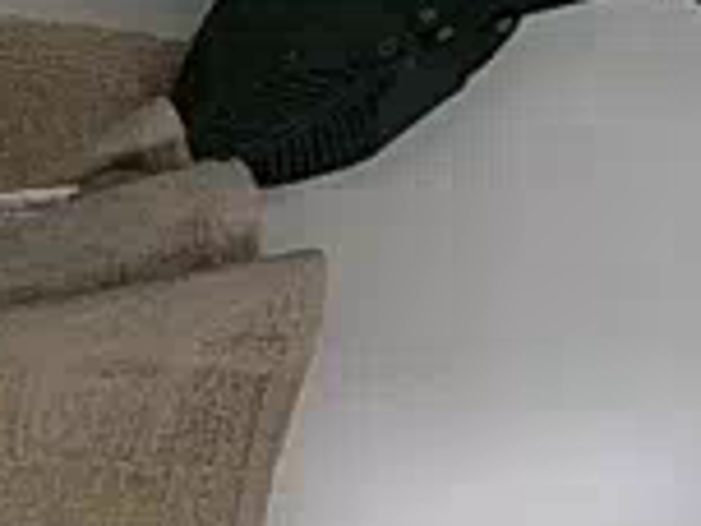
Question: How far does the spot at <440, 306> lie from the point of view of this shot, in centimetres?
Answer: 32.9 cm

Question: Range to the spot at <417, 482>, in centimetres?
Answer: 34.4 cm

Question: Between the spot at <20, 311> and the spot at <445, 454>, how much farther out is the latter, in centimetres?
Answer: 11.4 cm

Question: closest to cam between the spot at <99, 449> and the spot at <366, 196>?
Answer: the spot at <99, 449>

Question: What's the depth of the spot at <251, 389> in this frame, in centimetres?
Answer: 27.4 cm

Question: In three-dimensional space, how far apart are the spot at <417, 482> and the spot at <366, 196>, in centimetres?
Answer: 10.4 cm

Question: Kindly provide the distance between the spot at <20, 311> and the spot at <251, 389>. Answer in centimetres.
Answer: 7.0 cm

